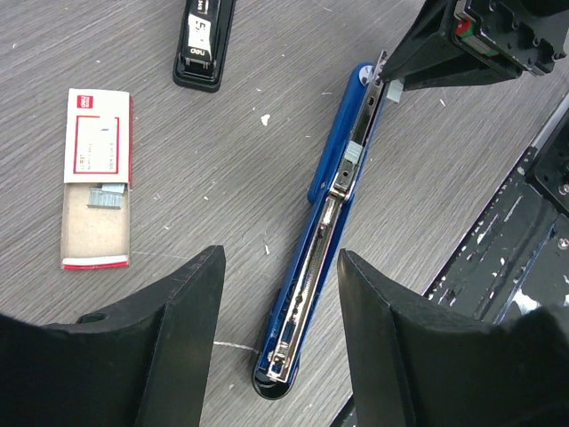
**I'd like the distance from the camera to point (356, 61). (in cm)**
~32.6 centimetres

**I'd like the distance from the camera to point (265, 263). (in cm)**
~25.2 centimetres

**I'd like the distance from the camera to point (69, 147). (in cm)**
~22.5 centimetres

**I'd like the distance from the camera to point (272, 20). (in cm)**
~31.2 centimetres

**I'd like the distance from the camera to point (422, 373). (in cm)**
~6.1 centimetres

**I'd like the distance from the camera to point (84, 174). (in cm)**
~22.2 centimetres

